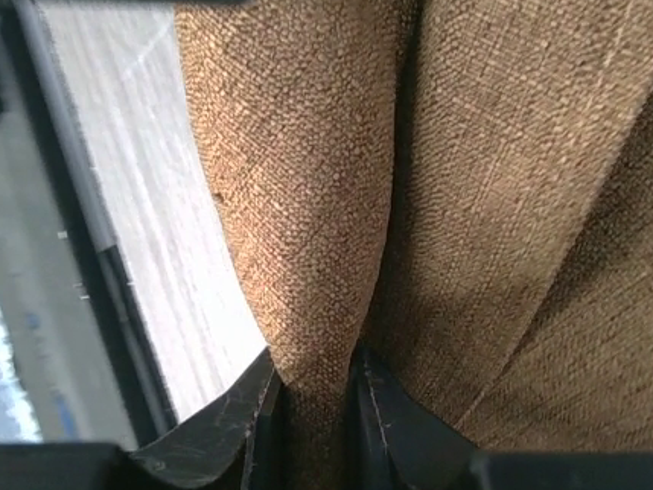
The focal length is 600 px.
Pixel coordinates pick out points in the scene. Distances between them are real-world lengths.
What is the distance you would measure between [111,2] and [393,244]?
71mm

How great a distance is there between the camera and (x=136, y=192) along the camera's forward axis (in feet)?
0.70

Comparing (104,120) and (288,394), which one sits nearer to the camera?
(288,394)

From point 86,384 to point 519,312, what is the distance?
22.6 centimetres

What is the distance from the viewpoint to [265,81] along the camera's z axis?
100 millimetres

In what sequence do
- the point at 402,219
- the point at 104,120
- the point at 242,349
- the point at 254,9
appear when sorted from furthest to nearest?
1. the point at 104,120
2. the point at 242,349
3. the point at 402,219
4. the point at 254,9

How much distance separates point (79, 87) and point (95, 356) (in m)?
0.11

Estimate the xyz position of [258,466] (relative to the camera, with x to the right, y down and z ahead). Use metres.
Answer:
(-0.009, 0.030, 0.079)

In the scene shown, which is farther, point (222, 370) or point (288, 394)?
point (222, 370)

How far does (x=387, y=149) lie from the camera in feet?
0.36

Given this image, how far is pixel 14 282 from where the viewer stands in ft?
1.00

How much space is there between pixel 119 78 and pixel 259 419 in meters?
0.15

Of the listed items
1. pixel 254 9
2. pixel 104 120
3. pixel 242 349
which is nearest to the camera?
pixel 254 9

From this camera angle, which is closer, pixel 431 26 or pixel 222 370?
pixel 431 26

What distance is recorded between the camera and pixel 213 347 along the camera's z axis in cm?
20.0

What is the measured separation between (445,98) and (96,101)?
0.505ft

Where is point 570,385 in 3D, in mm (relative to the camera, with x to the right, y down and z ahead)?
(47, 27, 112)

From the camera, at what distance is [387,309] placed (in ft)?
0.43

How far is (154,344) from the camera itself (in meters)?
0.23

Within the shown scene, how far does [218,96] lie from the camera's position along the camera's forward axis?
0.10m

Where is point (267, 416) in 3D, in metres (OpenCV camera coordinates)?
(-0.010, 0.028, 0.095)

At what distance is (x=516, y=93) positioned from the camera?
10.0cm

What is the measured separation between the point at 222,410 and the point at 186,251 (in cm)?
10.9
